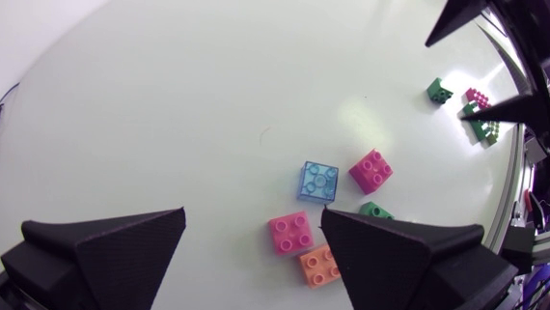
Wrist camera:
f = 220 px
Q: Judging by the image, which way, down or up, should the red brick at (291, 233) go to reach the blue brick at (319, 181)?
[A] up
[B] down
A: [A] up
Q: Compared with 0.02 metres, is the red brick at (291, 233) wider?
[A] No
[B] Yes
A: [B] Yes
Q: Is the orange brick at (319, 266) located up or down from the blue brick at (319, 181), as seen in the picture?
[A] down
[B] up
A: [A] down
Q: From the camera's view, does the green brick at (375, 209) sit to the right or to the left of the red brick at (291, 233)?
[A] left
[B] right
A: [B] right
Q: Hey, in this wrist-cam shot, is the orange brick at (319, 266) down or up from the green brick at (375, 209)?
[A] down
[B] up
A: [A] down
